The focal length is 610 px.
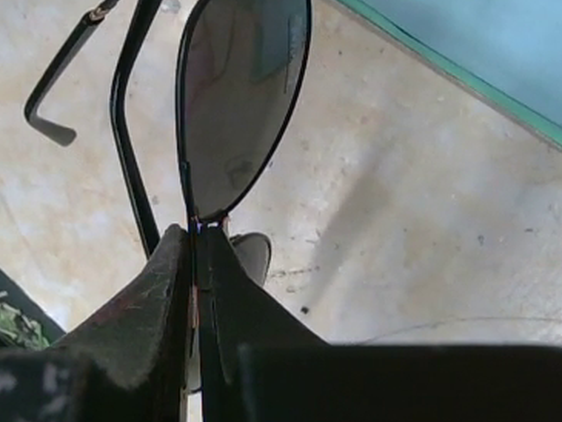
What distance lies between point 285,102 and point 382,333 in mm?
137

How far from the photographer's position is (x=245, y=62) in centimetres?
13.5

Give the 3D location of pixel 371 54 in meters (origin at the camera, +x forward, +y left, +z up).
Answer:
(0.242, -0.036, 0.063)

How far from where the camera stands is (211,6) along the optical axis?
130 millimetres

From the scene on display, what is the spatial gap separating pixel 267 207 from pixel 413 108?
2.85 inches

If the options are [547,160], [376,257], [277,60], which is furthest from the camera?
[376,257]

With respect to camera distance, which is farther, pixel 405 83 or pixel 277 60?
pixel 405 83

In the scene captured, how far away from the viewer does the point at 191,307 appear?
101mm

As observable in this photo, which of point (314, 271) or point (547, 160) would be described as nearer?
point (547, 160)

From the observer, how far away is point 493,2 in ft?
0.729

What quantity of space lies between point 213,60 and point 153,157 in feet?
0.490

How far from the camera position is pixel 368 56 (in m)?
0.242

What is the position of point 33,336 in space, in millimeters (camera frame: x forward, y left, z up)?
(324, 135, -69)

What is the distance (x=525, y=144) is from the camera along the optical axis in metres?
0.230

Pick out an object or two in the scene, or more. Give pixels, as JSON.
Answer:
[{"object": "thin black wire-framed sunglasses", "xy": [239, 88]}]

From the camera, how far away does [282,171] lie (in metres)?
0.258

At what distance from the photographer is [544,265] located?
0.764ft

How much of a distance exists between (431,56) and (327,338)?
12.1 cm
